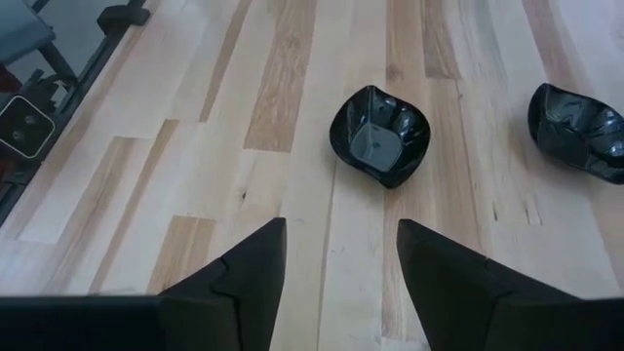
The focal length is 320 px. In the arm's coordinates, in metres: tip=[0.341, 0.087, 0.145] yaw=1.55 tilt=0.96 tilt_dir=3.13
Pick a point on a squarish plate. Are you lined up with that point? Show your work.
Squarish plate: at (379, 136)
Spot straight below the gripper: (329, 316)
Offset right in the picture: about 0.051 m
Offset up in the picture: about 0.156 m
Picture right, in the arm's axes = (cos(yaw), sin(yaw)) = (cos(1.55), sin(1.55)) = (0.021, 1.000)
Picture up, in the arm's axes = (-sin(yaw), cos(yaw)) = (-1.000, 0.021)
Move = offset right * picture right + offset up * picture up = 0.051 * (0.021, 1.000) + 0.156 * (-1.000, 0.021) = (-0.155, 0.054) m
New position = tip + move = (0.341, 0.087) + (-0.155, 0.054) = (0.186, 0.141) m
Distance to move = sqrt((-0.155)^2 + 0.054^2) = 0.164 m
Lined up (within 0.02 m)? 0.164 >= 0.02, so no
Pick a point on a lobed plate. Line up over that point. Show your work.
Lobed plate: at (580, 116)
Spot straight below the gripper: (329, 316)
Offset right in the picture: about 0.234 m
Offset up in the picture: about 0.163 m
Picture right, in the arm's axes = (cos(yaw), sin(yaw)) = (cos(1.55), sin(1.55)) = (0.021, 1.000)
Picture up, in the arm's axes = (-sin(yaw), cos(yaw)) = (-1.000, 0.021)
Move = offset right * picture right + offset up * picture up = 0.234 * (0.021, 1.000) + 0.163 * (-1.000, 0.021) = (-0.158, 0.237) m
New position = tip + move = (0.341, 0.087) + (-0.158, 0.237) = (0.183, 0.324) m
Distance to move = sqrt((-0.158)^2 + 0.237^2) = 0.285 m
Lined up before moving (within 0.02 m)? 0.285 >= 0.02, so no
